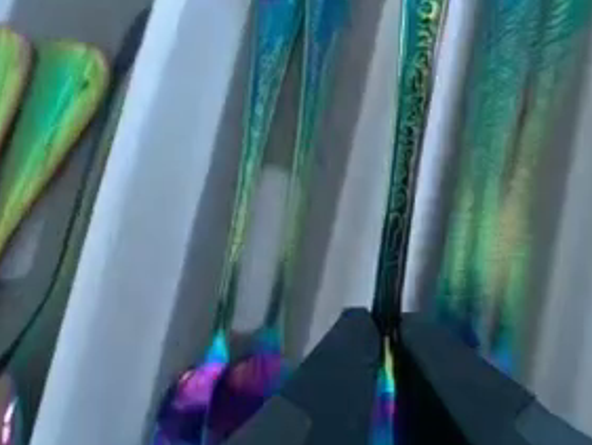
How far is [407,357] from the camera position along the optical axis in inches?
3.39

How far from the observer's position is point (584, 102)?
0.548 ft

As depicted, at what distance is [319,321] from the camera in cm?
15.8

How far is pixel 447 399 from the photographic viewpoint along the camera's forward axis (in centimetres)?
7.2
